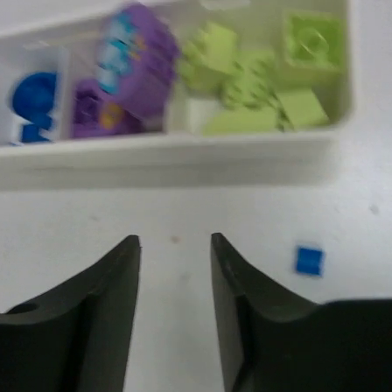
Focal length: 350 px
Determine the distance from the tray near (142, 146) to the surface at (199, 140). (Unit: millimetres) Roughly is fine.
It comes to 34 mm.
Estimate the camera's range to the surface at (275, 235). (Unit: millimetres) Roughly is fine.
About 226 mm.
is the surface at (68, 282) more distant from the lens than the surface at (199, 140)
no
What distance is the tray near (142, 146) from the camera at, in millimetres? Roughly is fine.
The tray near (142, 146) sits about 196 mm away.
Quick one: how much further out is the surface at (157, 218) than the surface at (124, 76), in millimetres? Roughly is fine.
57 mm farther.
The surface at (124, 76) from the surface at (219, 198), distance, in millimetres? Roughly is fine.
Around 101 mm.
